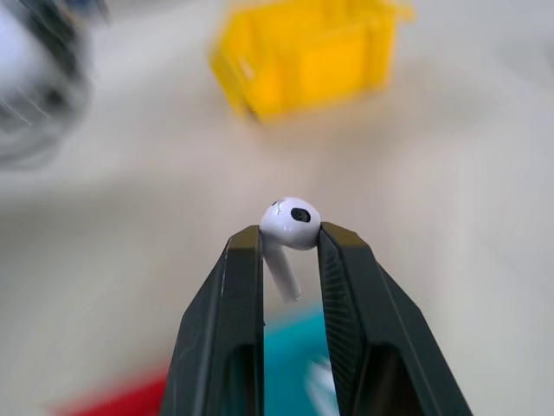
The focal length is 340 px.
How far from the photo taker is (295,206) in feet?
0.323

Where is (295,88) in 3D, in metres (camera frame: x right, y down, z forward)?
(0.023, -0.114, 0.330)

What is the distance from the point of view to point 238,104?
361 mm

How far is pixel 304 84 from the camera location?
33.0 cm

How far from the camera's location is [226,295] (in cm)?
6.6

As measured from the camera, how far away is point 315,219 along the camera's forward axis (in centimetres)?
9.7

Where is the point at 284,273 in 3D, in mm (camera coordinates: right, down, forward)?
(4, 22, 113)

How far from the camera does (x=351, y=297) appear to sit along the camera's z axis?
6.5 cm

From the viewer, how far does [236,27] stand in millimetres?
376

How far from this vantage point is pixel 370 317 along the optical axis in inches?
2.40

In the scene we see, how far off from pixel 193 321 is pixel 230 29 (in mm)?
379

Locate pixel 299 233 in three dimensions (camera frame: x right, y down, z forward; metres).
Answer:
(0.008, 0.007, 0.095)

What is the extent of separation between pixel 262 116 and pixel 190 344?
30.1 cm

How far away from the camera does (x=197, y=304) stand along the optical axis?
0.067m
